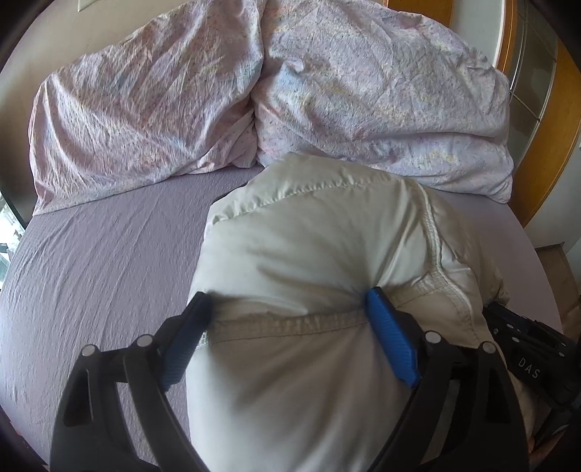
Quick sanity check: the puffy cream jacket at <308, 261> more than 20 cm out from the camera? No.
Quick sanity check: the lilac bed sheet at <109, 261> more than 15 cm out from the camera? Yes.
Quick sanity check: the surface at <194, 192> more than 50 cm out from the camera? No.
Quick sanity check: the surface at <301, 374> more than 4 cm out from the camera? Yes.
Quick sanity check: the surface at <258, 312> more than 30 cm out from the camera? No.
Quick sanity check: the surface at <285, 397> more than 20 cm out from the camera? No.
